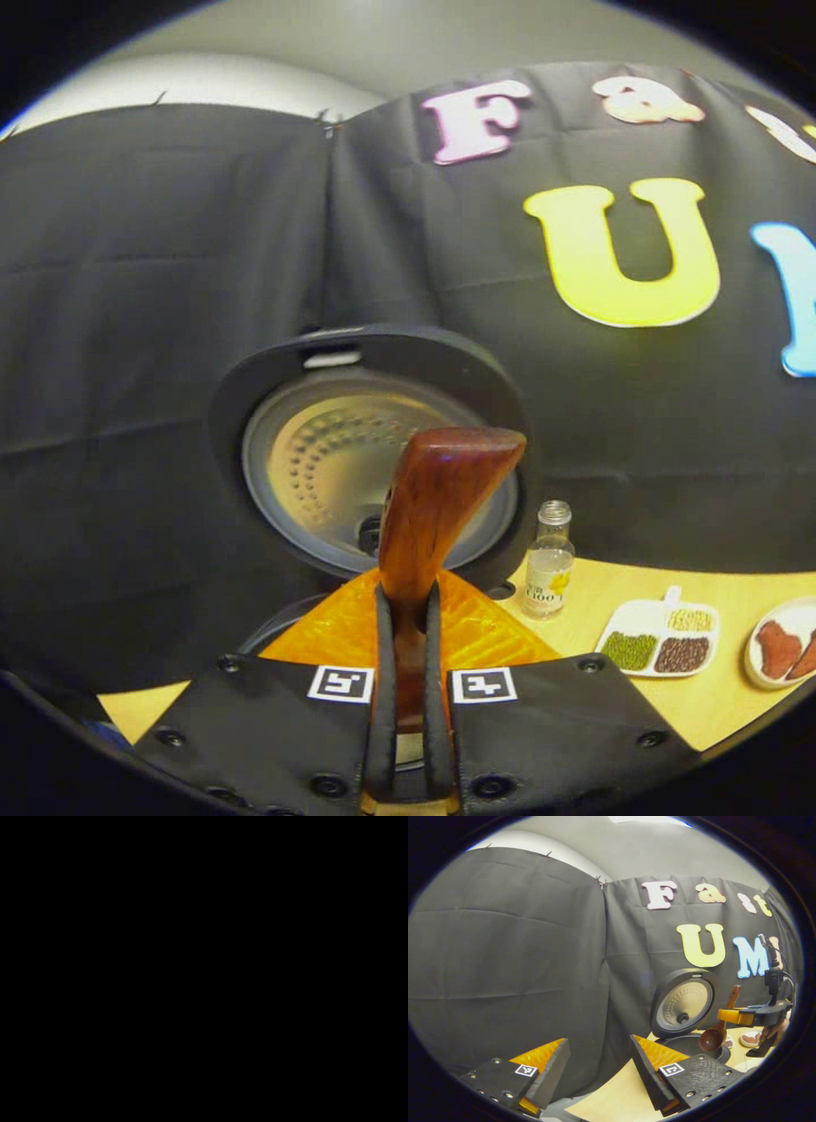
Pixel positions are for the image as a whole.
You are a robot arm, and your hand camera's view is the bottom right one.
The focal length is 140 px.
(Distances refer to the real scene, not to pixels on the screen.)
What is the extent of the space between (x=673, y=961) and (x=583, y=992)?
2.044 feet

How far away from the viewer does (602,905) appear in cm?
107.2

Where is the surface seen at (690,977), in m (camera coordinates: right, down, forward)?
(0.232, 0.028, 0.352)

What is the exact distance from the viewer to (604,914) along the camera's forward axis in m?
1.069

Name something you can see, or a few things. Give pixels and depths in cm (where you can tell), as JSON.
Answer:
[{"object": "light wooden table", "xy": [620, 1092]}, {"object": "black cloth wall", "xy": [505, 956], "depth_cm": 44.9}, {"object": "rice cooker", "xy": [692, 1045]}, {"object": "wooden spoon", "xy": [716, 1033]}]

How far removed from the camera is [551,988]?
2.052 ft

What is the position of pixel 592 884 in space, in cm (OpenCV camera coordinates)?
(-16.4, -87.7, 100.8)

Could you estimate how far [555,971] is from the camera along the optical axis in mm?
659

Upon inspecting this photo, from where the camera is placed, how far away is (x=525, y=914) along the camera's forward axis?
0.529 metres

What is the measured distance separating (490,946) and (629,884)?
123.5 centimetres

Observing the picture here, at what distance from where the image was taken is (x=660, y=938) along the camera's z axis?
893 millimetres

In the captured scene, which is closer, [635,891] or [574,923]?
[574,923]

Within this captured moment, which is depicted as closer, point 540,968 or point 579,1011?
point 540,968

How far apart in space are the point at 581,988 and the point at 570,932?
396 millimetres

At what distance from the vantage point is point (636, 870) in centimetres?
253.8

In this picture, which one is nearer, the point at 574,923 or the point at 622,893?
the point at 574,923

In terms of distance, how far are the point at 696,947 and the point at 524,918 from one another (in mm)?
1028

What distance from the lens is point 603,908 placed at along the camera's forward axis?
107.6cm
